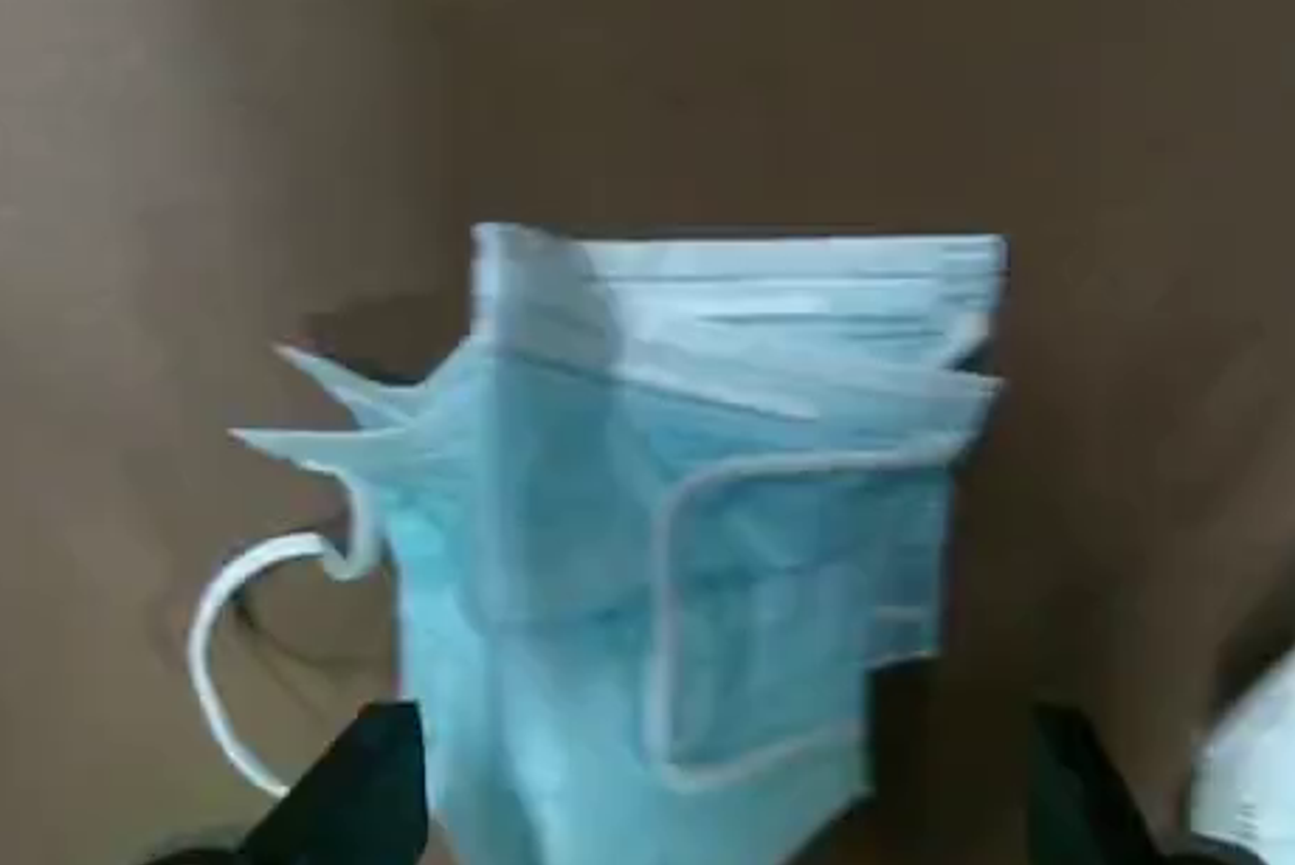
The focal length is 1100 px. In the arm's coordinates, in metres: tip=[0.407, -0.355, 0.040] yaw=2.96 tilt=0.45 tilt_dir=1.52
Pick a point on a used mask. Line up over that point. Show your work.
Used mask: at (688, 528)
Spot straight below the gripper: (731, 580)
Error right in the image ≈ -0.006 m
Error up in the image ≈ 0.010 m
Image right, in the arm's axes = (cos(yaw), sin(yaw)) = (cos(2.96), sin(2.96)) = (-0.984, 0.181)
Image up, in the arm's axes = (-sin(yaw), cos(yaw)) = (-0.181, -0.984)
Move = error right · image right + error up · image up = -0.006 · (-0.984, 0.181) + 0.010 · (-0.181, -0.984) = (0.004, -0.011) m
Target = tip + move = (0.407, -0.355) + (0.004, -0.011) = (0.411, -0.366) m
Length of the move = √(0.004² + (-0.011)²) = 0.012 m
Lined up to begin with (within 0.02 m)? 0.012 < 0.02, so yes
